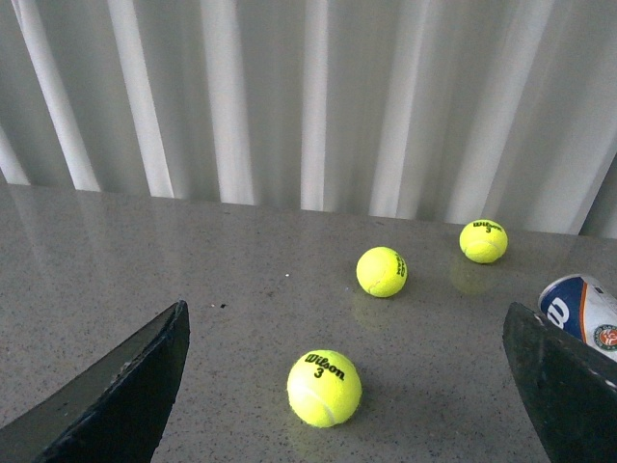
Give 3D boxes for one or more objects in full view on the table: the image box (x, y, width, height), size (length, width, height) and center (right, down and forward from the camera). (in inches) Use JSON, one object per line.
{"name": "yellow tennis ball", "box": [287, 350, 75, 77], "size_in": [2.2, 2.1, 2.4], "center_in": [0.5, 5.9, 13.4]}

